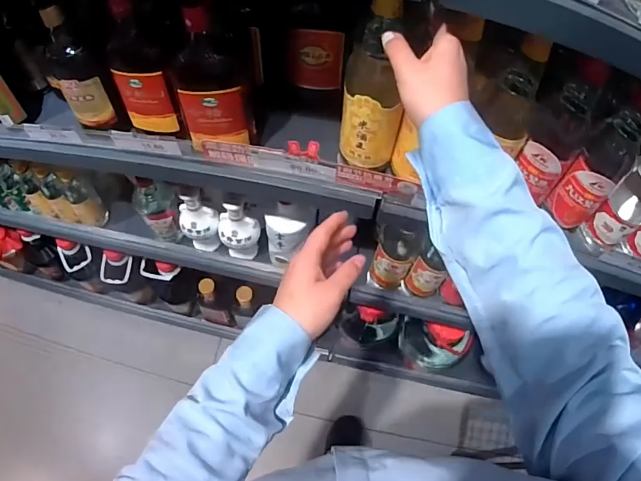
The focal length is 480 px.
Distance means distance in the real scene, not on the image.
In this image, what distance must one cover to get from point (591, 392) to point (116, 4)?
563mm

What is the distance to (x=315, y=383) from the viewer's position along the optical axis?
125.8 centimetres

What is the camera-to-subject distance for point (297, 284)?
1.349 feet

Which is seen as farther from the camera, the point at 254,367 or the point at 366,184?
the point at 366,184

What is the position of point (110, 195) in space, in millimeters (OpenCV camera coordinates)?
(-434, -100, 923)

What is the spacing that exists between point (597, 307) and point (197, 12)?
1.437 ft

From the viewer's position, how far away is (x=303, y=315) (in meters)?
0.398

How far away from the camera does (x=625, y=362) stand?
28.8 centimetres

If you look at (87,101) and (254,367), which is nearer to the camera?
(254,367)

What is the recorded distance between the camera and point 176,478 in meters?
0.333

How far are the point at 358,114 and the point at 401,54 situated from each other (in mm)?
152

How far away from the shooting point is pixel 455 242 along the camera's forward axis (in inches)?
14.62

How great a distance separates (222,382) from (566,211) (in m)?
0.458

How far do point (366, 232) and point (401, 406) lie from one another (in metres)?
0.652

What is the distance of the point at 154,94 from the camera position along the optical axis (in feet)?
1.784

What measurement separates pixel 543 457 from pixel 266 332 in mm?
246

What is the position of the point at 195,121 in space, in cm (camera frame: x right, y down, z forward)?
(-14.2, -14.2, 53.1)

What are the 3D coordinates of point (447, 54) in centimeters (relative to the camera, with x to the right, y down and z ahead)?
(10.5, -14.9, 35.0)

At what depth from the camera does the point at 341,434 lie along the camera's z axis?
1.222 m

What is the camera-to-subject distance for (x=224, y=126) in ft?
1.790
